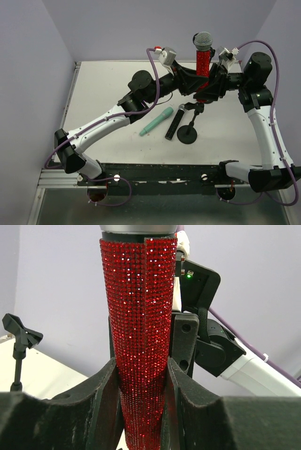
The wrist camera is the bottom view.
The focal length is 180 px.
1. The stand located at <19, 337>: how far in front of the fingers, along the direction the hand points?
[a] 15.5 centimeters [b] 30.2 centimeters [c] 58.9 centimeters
a
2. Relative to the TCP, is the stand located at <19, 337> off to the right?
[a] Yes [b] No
b
